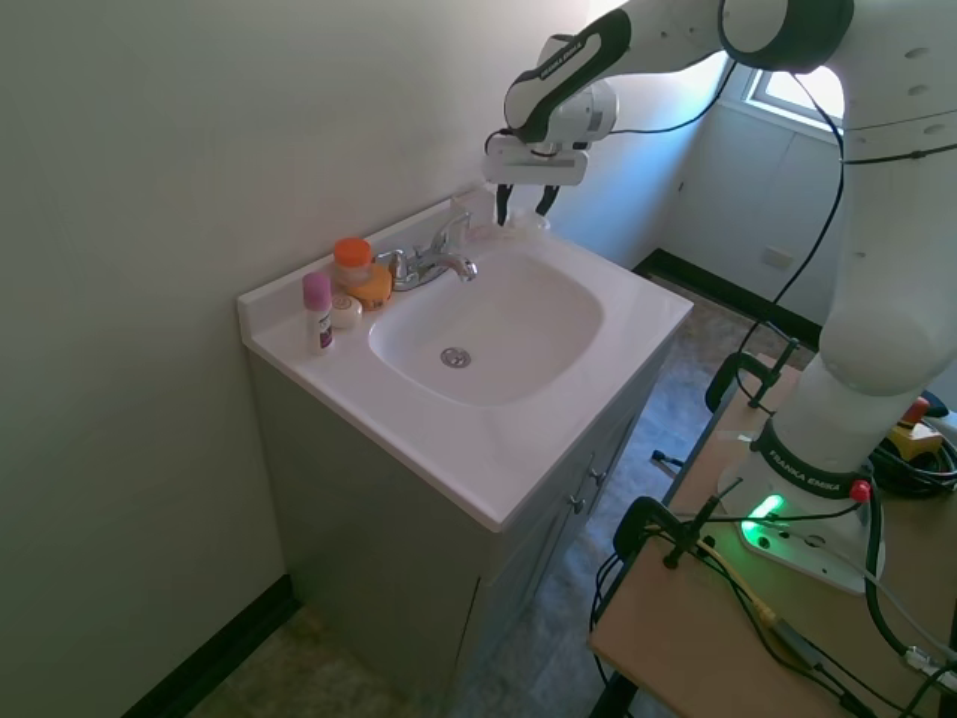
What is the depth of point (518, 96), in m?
0.866
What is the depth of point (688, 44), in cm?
69.7
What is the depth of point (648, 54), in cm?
72.3
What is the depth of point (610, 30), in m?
0.724
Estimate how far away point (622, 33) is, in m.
0.715
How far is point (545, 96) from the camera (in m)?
0.830
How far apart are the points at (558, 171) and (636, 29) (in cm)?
38.2
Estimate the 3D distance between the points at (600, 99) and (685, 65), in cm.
17.1
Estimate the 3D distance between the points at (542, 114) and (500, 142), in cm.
18.7
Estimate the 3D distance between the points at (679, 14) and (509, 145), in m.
0.388
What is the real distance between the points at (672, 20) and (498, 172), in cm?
41.9
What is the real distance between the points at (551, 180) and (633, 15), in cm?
39.7
